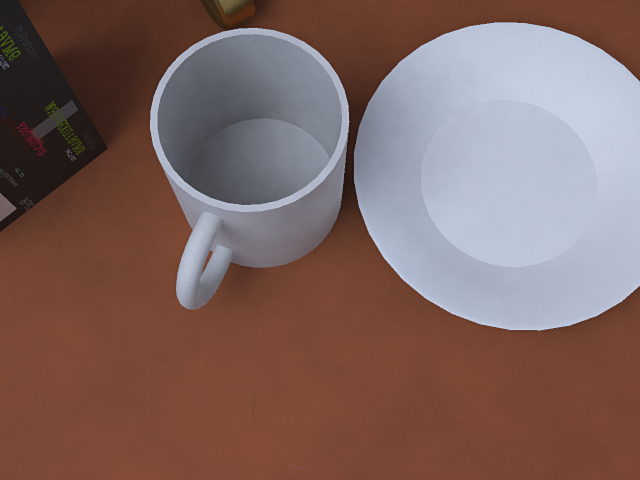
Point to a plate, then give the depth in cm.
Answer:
(506, 175), 45.6 cm

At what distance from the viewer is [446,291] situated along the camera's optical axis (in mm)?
424

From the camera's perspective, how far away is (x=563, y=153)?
46.0 cm

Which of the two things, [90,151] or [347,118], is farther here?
[90,151]

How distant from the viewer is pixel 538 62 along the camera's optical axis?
46.3 cm

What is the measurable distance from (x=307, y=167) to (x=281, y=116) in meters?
0.030

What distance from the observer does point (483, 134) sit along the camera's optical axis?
462 mm

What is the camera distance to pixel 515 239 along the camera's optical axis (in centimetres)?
44.7

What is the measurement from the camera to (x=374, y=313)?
0.440 metres

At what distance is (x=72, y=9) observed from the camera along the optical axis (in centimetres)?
48.5

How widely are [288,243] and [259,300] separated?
4.4 cm

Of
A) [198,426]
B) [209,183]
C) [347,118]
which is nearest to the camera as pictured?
[347,118]

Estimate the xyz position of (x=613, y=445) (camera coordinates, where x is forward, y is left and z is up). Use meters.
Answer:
(0.423, -0.142, -0.099)

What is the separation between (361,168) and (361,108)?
0.157ft

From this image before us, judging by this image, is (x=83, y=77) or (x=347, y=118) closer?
(x=347, y=118)

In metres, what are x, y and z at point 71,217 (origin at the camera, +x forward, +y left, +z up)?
(0.452, 0.128, 0.012)

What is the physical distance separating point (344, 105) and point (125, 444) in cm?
19.4

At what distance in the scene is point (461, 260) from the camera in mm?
441
